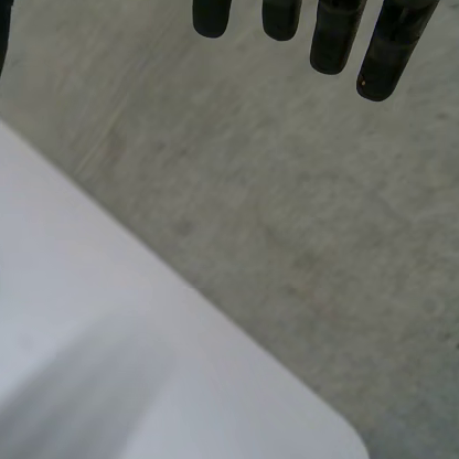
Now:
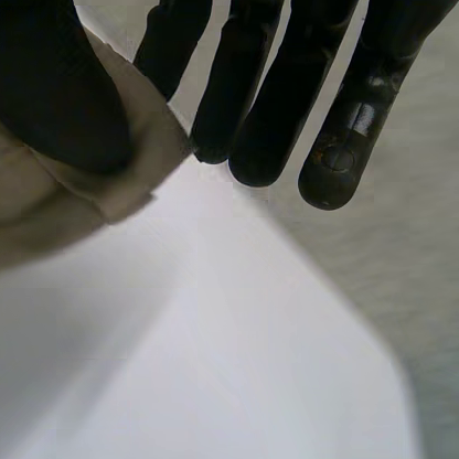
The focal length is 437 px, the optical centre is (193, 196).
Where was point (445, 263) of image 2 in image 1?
[378, 341]
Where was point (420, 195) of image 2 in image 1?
[347, 288]
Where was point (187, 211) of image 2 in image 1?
[156, 329]
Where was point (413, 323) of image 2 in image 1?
[365, 398]
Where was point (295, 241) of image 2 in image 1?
[255, 337]
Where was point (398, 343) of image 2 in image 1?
[357, 418]
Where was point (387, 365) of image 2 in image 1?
[348, 440]
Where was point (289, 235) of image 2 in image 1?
[249, 333]
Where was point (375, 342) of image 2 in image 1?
[336, 420]
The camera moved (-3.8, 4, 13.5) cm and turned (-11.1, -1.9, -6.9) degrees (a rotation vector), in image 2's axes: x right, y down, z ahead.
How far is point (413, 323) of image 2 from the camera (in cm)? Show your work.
In image 1: (365, 398)
Lens distortion: small
With the camera's turn undone = (365, 398) rotated by (11.1, 1.9, 6.9) degrees = (350, 323)
Disparity in x = 350 − 413 = -63 px
Pixels from centre = 350 − 193 = 157 px
Depth = (focal length × move right − pixels from centre × move ahead) ÷ disparity = (437 × (-3.8) − 157 × 13.5) ÷ (-63) = (-1660.6 − 2119.5) ÷ (-63) = -3780.1 ÷ (-63) = 60.0 cm
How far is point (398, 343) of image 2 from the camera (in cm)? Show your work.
In image 1: (357, 418)
Lens distortion: small
With the camera's turn undone = (357, 418) rotated by (11.1, 1.9, 6.9) degrees = (339, 339)
Disparity in x = 339 − 398 = -59 px
Pixels from centre = 339 − 193 = 146 px
Depth = (focal length × move right − pixels from centre × move ahead) ÷ disparity = (437 × (-3.8) − 146 × 13.5) ÷ (-59) = (-1660.6 − 1971) ÷ (-59) = -3631.6 ÷ (-59) = 61.6 cm
